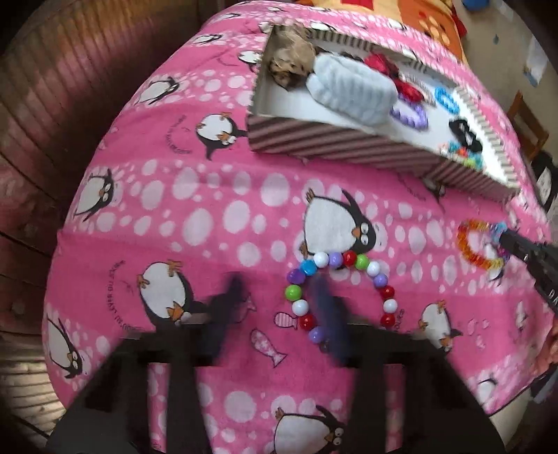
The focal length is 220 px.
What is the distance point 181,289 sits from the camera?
11.6 centimetres

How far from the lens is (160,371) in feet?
0.31

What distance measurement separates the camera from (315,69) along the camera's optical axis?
0.508ft

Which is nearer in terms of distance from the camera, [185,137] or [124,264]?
[124,264]

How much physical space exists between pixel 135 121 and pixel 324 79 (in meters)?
0.18

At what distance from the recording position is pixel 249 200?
5.44 inches

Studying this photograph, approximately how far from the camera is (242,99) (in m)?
0.18

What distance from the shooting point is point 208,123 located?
6.37 inches

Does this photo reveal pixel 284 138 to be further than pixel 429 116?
No

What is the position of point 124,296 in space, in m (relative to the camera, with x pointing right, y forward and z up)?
(-0.098, 0.109, -0.044)

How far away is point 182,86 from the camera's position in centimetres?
17.7

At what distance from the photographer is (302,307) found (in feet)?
0.37

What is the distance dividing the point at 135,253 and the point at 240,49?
27.9cm

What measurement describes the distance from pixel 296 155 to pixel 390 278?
0.11 m

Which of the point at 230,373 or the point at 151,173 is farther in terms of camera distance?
the point at 151,173

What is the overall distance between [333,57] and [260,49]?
5.37 inches

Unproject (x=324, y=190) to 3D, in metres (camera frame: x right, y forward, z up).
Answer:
(0.033, 0.143, 0.026)

